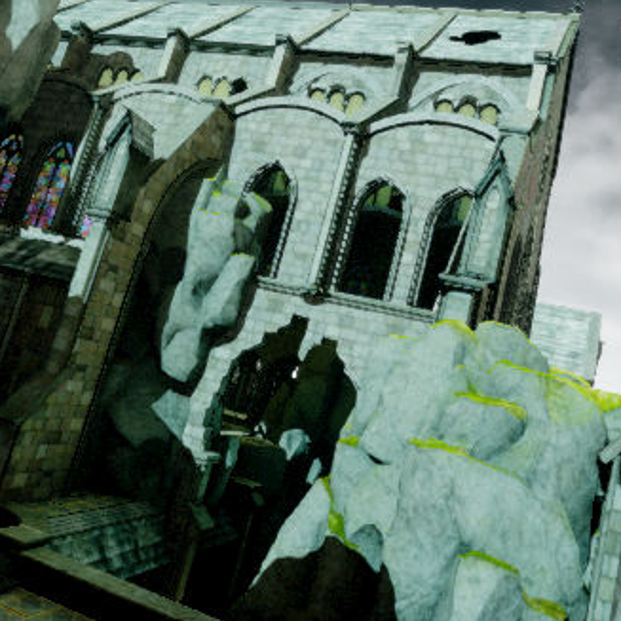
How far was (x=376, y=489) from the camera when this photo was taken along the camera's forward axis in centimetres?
1396

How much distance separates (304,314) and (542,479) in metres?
11.6

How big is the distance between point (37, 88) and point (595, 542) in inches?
1036

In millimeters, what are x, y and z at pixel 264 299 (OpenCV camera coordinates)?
(-1530, -502, 22377)

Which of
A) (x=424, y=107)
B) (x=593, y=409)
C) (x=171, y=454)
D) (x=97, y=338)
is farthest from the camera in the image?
(x=424, y=107)

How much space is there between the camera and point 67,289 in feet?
68.3

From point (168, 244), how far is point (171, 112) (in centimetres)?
677

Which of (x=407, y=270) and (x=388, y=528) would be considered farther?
(x=407, y=270)

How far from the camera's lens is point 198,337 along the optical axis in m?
22.3

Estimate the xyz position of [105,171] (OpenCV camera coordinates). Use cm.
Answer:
(-650, -456, 2020)

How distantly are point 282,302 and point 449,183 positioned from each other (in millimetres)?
7329

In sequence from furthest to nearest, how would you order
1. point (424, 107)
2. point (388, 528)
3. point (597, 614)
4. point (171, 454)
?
point (424, 107) > point (171, 454) > point (388, 528) > point (597, 614)

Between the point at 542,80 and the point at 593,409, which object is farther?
the point at 542,80

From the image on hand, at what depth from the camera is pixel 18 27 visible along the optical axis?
24.0m

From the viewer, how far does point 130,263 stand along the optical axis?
2115 cm

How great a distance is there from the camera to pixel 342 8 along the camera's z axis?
32.8m

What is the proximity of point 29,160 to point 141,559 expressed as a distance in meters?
17.8

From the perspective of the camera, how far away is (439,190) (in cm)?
2090

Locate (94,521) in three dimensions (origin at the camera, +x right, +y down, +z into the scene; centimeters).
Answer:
(-640, 628, 1968)

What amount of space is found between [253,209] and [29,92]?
430 inches

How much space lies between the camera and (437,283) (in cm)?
3653

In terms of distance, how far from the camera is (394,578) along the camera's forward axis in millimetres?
12263

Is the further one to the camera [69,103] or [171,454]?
[69,103]
